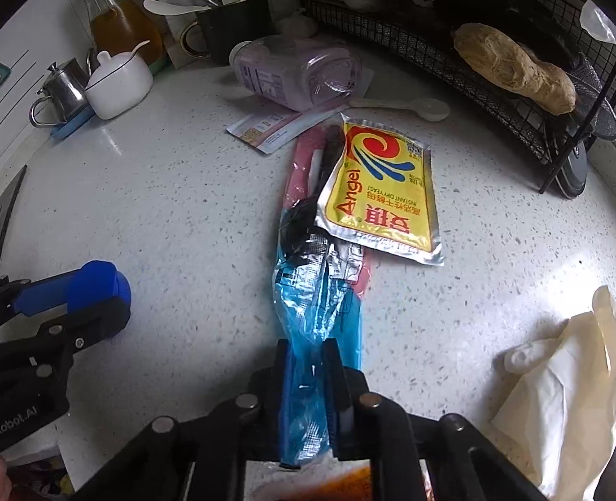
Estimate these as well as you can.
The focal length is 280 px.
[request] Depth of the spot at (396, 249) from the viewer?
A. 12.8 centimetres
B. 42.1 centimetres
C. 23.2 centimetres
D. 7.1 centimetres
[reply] A
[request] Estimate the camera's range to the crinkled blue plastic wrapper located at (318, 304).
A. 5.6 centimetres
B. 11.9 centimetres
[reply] B
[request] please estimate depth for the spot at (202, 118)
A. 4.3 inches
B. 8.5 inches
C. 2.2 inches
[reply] B
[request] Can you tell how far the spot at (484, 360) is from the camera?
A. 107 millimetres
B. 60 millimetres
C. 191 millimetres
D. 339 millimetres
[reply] A
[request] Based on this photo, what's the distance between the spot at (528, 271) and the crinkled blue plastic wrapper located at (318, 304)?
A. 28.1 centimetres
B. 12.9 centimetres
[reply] B
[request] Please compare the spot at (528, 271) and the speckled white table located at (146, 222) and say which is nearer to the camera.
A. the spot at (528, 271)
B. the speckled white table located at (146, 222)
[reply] A
